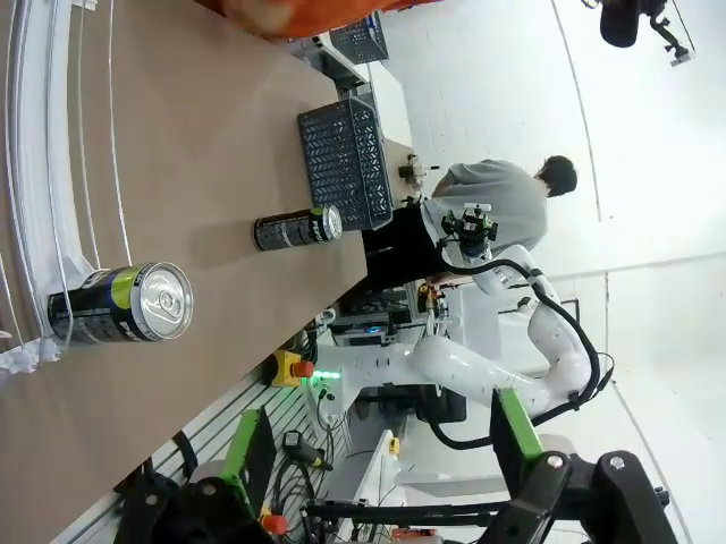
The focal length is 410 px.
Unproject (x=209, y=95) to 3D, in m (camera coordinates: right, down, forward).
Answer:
(-0.233, -0.275, 0.551)

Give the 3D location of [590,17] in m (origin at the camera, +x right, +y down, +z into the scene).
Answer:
(2.468, -2.839, 3.359)

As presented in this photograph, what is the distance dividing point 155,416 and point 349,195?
589 millimetres

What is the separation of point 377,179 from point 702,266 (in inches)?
182.60

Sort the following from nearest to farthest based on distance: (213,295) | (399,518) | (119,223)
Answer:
(119,223)
(213,295)
(399,518)

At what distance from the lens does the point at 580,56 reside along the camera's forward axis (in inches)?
140.18

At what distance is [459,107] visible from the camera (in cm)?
411.4

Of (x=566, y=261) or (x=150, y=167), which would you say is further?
(x=566, y=261)

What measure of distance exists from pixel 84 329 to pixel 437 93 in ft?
14.744

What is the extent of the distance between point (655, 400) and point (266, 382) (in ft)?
14.018

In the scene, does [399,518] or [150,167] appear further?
[399,518]

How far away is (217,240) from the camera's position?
0.557 meters

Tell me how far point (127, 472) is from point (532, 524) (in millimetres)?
420

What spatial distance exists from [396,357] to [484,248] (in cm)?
39.5

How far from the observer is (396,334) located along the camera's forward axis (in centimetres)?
324.6

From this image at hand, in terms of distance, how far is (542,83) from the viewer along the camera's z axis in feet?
12.420

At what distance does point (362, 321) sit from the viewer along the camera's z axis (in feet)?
10.093

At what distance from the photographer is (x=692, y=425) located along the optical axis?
2.836 metres

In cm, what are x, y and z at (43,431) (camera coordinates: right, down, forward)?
(-28.1, 13.5, 26.6)

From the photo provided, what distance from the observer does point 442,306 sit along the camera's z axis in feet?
9.969

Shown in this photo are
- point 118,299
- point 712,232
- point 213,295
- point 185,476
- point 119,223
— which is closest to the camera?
point 118,299

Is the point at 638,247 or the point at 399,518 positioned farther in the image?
the point at 638,247

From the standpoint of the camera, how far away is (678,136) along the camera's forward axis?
11.171 ft
